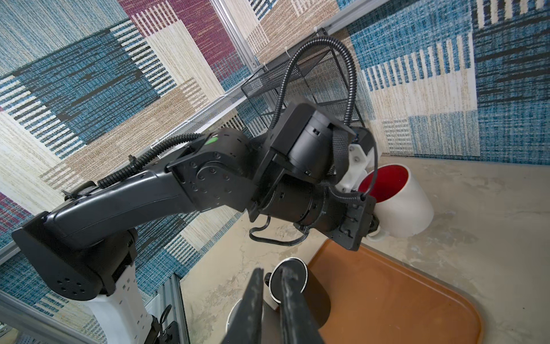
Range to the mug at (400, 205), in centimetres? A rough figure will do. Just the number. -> 28
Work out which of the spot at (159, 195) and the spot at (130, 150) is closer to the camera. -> spot at (159, 195)
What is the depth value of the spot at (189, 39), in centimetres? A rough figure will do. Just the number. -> 69
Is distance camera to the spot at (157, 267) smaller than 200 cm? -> yes
